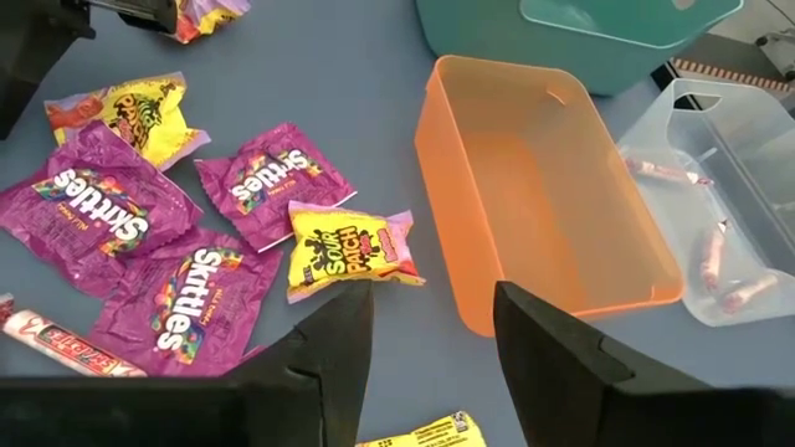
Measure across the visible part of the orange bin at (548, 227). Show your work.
True size ≈ 13.4 cm
Edges: (434, 211), (622, 162)
Size in pixels = sqrt((622 - 434)^2 + (211 - 162)^2) = 194 px
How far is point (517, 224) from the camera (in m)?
0.308
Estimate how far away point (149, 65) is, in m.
0.275
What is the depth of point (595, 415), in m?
0.062
